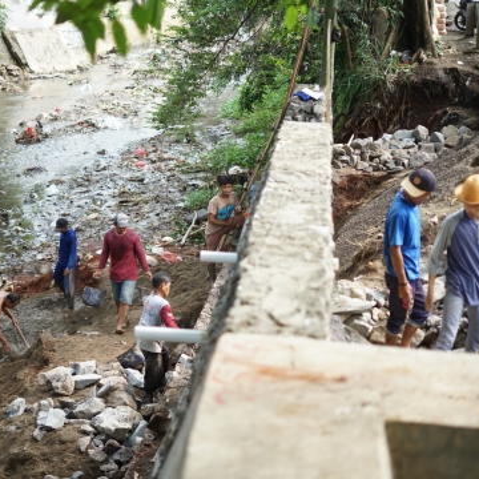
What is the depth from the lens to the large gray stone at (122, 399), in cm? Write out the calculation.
Opposite edges: (104, 399), (136, 402)
Actual size across the line of sight ≈ 24.8 cm
Apparent size = √((136 - 104)² + (402 - 399)²) = 32 px
Focal length ≈ 780 px
Distance = focal length × actual size / apparent size = 780 × 24.8 / 32 = 604.5 cm
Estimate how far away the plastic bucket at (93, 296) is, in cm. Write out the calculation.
Opposite edges: (82, 295), (103, 299)
Actual size across the line of sight ≈ 25.9 cm
Apparent size = √((103 - 82)² + (299 - 295)²) = 21 px
Distance = focal length × actual size / apparent size = 780 × 25.9 / 21 = 962.0 cm
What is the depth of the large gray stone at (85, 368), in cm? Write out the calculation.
Opposite edges: (71, 368), (96, 364)
Actual size across the line of sight ≈ 21.3 cm
Apparent size = √((96 - 71)² + (368 - 364)²) = 25 px
Distance = focal length × actual size / apparent size = 780 × 21.3 / 25 = 664.6 cm
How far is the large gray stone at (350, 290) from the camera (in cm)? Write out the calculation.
Opposite edges: (335, 285), (366, 292)
Actual size across the line of sight ≈ 23.8 cm
Apparent size = √((366 - 335)² + (292 - 285)²) = 32 px
Distance = focal length × actual size / apparent size = 780 × 23.8 / 32 = 580.1 cm
